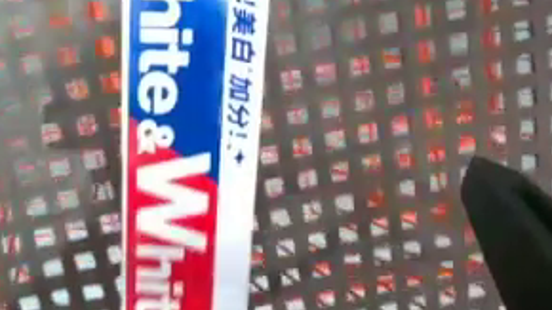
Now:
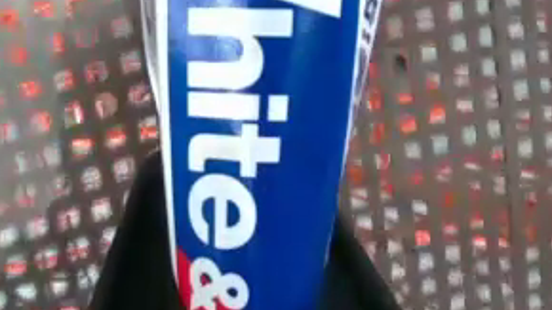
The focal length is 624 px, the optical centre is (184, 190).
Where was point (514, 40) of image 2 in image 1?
[550, 100]
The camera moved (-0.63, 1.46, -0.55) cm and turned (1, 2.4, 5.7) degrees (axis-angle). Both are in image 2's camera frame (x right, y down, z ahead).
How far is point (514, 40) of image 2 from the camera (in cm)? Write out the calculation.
Match in image 1: (550, 100)
Lens distortion: small
Corrected for the turn = (550, 100) rotated by (-1, -2.4, -5.7) degrees = (505, 79)
Disparity in y = 79 - 40 = 39 px
Pixels from centre = 79 - 190 = -111 px
Depth = (focal length · move down - pixels from centre · move ahead) / disparity = (624 · 1.46 - (-111) · (-0.55)) / 39 = (911.04 - 61.05) / 39 = 849.99 / 39 = 21.8 cm
